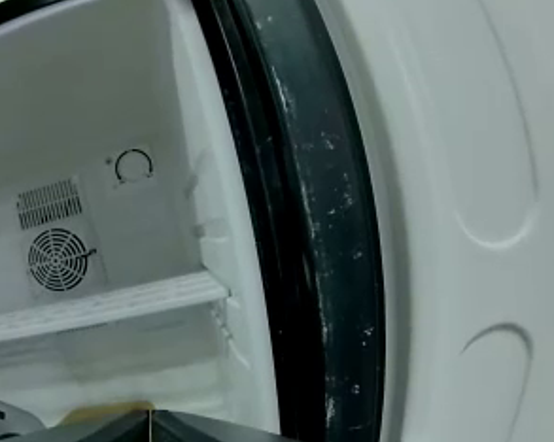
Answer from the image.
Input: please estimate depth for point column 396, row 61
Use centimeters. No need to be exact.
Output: 9
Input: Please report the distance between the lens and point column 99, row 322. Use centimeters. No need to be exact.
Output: 16
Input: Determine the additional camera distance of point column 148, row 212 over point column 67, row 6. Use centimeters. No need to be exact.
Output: 20
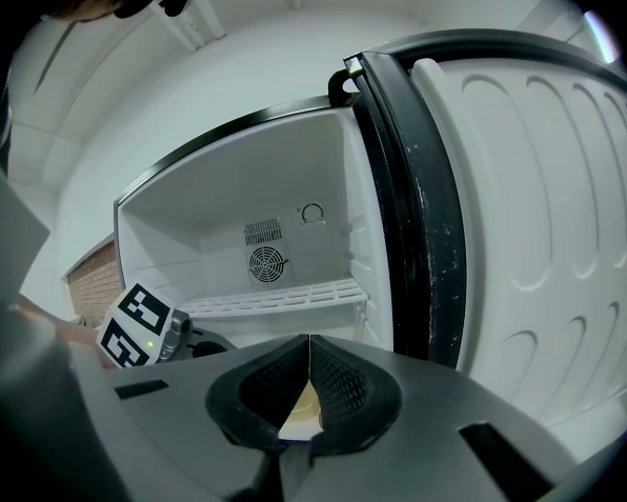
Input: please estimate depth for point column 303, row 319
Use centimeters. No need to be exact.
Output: 37
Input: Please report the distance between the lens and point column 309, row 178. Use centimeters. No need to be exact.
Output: 25
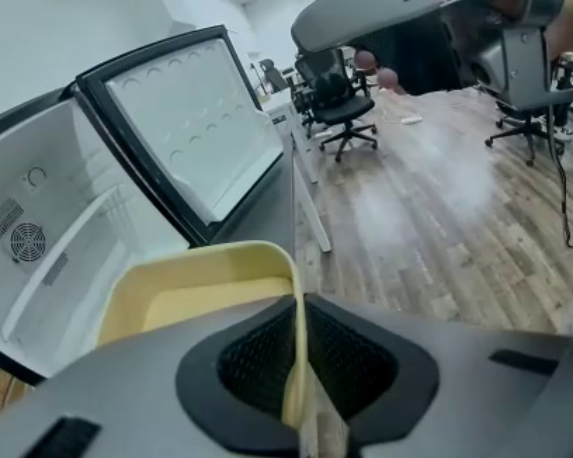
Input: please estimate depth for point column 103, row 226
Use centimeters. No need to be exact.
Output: 48
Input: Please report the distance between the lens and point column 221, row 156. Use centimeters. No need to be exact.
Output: 53
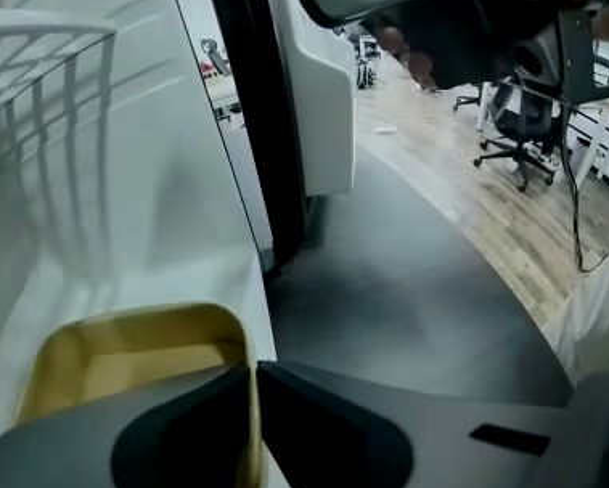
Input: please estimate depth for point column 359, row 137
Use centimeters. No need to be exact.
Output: 229
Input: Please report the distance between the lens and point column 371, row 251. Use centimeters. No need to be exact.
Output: 31
